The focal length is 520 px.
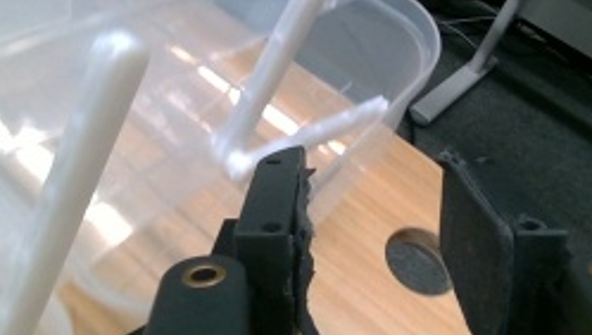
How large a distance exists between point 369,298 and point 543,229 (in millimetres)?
236

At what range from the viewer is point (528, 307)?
0.241ft

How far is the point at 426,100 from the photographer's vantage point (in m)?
1.454

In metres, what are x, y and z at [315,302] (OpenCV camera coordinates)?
(0.011, 0.075, 0.289)

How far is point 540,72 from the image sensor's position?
1.723 meters

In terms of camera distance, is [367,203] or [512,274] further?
[367,203]

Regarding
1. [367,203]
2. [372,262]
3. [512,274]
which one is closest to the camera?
[512,274]

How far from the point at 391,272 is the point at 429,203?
6.7cm

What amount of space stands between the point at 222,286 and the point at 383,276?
0.254m

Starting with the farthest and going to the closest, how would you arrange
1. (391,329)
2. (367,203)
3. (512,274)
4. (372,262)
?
(367,203) > (372,262) > (391,329) > (512,274)

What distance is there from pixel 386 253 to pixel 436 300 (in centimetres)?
4.2

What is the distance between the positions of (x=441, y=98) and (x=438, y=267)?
122.0 cm

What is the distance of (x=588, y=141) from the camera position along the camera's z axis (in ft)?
5.023

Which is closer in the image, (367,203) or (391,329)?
(391,329)

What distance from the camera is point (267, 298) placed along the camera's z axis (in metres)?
0.077

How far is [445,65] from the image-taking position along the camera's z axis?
64.14 inches

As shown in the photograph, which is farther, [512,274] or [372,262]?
[372,262]

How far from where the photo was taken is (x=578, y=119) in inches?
62.76

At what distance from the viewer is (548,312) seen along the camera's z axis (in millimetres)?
72

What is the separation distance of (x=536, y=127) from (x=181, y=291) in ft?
5.388

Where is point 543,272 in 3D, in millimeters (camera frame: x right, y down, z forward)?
(35, 15, 72)

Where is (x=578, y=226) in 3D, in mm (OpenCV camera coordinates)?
(735, 155, 1293)

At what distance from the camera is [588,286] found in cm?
6.5
